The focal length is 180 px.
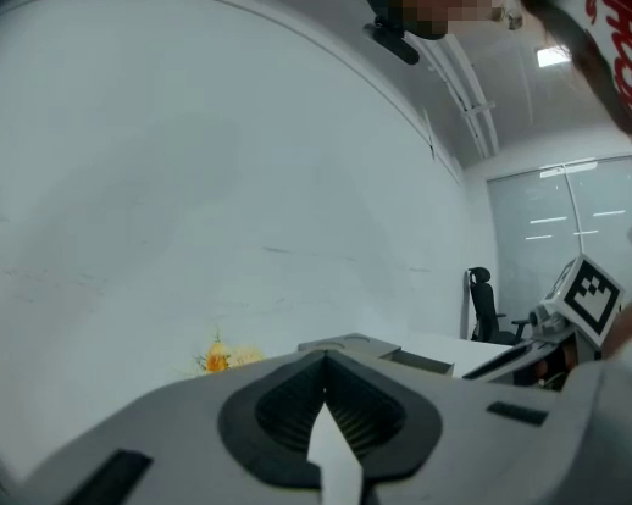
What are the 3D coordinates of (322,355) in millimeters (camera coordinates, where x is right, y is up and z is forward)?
(4, -59, 96)

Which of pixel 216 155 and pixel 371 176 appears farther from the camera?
pixel 371 176

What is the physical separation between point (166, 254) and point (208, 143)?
257 millimetres

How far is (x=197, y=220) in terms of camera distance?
33.5 centimetres

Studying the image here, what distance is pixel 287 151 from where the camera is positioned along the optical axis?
46.8cm

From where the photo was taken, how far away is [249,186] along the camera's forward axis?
0.403m

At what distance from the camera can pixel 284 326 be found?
0.421m

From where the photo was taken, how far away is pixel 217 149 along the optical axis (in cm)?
36.4

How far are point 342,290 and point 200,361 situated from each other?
1.326ft

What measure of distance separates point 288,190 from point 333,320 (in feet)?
1.238

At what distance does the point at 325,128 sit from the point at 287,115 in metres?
0.140

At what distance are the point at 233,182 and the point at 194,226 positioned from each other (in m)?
0.129

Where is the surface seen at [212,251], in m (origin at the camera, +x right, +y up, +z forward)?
(-0.209, 0.003, 0.348)

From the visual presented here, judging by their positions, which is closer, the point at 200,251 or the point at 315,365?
the point at 315,365

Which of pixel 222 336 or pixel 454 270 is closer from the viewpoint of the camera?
pixel 222 336

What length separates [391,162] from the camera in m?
0.776

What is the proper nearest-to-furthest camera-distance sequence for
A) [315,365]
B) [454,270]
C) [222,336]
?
[315,365], [222,336], [454,270]

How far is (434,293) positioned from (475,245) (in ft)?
4.747

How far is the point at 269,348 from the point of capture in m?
0.391

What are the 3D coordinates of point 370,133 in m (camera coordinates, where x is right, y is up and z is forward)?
(0.230, 0.517, 0.707)

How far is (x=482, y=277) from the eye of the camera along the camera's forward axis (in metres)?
1.286

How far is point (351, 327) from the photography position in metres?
0.548

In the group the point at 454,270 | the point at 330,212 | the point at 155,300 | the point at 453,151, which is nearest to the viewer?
the point at 155,300
